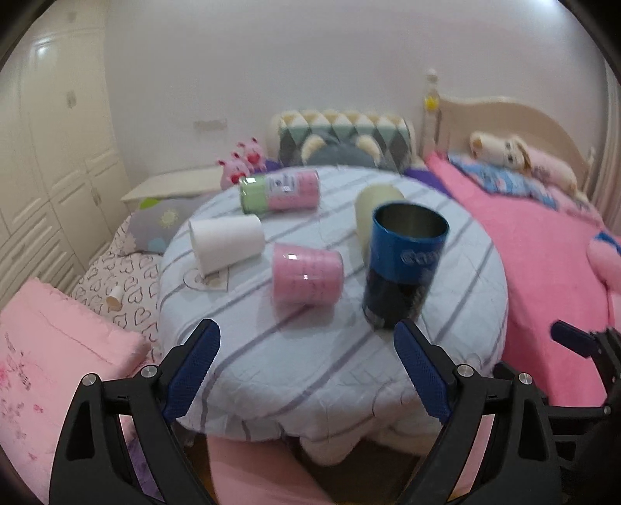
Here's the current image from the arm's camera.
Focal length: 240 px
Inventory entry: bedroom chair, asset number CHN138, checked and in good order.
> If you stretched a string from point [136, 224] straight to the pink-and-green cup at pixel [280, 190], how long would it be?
about 110.7 cm
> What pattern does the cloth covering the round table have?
The pale cloth has greyish stripes running across it.
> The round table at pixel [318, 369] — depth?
about 19.4 cm
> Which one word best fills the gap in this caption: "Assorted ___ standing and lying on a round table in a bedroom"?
Cups
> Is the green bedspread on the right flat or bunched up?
The bedspread is pink, not green.
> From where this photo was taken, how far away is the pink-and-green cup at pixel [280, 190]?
about 37.6 cm
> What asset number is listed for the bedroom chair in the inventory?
The bedroom chair's asset number is CHN138.
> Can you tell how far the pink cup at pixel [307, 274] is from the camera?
about 22.0 cm
